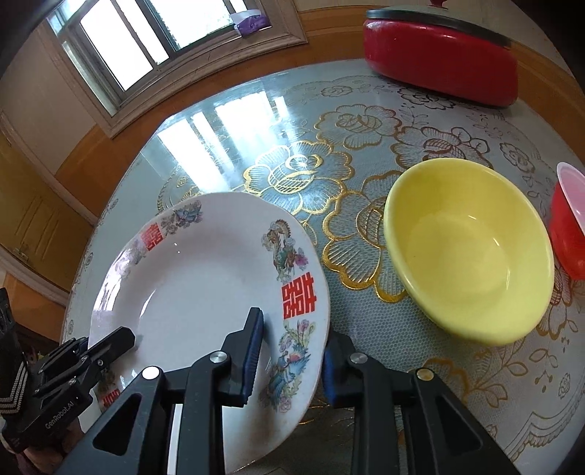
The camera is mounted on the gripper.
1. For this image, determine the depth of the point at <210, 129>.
approx. 13.5 inches
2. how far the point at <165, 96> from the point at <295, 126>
approx. 47.6 inches
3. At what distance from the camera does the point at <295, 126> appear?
approx. 10.2 inches
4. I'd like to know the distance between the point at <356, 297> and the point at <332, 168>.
approx. 4.9 inches
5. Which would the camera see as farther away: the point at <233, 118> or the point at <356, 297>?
the point at <233, 118>
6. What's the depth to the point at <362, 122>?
approx. 9.0 inches
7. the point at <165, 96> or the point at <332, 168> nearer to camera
the point at <332, 168>
